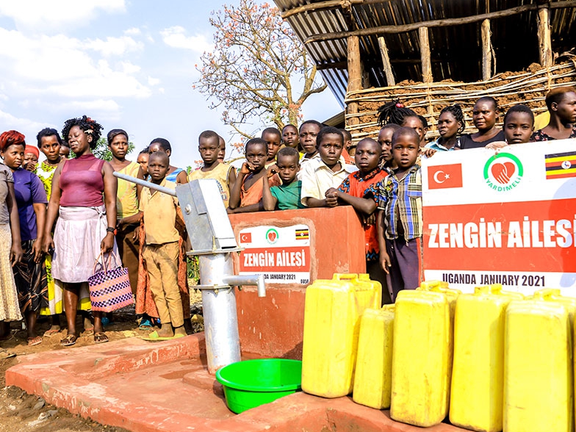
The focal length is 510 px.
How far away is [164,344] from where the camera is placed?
12.2ft

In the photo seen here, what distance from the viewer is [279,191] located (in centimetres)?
405

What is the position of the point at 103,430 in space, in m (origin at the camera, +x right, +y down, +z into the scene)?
(-0.86, 1.00, 2.35)

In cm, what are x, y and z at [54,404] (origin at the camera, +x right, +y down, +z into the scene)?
(-128, 104, 275)

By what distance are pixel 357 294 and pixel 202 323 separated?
345cm

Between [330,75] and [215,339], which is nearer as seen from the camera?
[215,339]

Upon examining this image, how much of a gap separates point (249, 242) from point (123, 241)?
8.12ft

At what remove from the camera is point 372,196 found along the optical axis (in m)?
3.39

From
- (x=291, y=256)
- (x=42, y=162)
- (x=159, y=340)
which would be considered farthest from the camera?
(x=42, y=162)

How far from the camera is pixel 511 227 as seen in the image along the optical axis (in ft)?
8.37

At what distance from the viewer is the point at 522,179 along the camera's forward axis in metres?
2.53

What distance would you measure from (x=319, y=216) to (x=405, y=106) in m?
5.38

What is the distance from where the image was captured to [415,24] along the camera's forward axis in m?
8.82

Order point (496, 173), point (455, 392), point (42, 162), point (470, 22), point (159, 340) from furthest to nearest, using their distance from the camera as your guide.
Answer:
point (470, 22), point (42, 162), point (159, 340), point (496, 173), point (455, 392)

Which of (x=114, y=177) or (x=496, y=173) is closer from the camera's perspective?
(x=496, y=173)

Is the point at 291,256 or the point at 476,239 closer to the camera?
the point at 476,239

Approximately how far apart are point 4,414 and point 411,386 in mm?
2266

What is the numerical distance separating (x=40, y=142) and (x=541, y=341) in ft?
17.6

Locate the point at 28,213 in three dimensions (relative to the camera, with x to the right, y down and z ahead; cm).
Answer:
(-258, -3, 498)

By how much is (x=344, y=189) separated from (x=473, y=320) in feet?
6.19

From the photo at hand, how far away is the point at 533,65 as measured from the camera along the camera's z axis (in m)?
7.60

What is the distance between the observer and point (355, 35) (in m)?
9.06

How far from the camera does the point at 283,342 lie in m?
3.47
